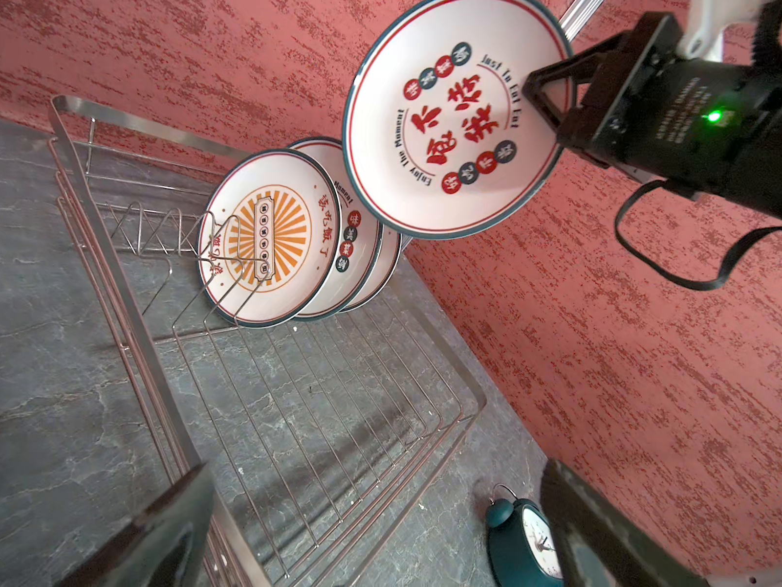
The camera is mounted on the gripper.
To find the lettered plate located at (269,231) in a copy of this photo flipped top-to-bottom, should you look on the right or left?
Left.
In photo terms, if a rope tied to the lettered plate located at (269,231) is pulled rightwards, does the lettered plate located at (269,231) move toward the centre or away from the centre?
Toward the centre.
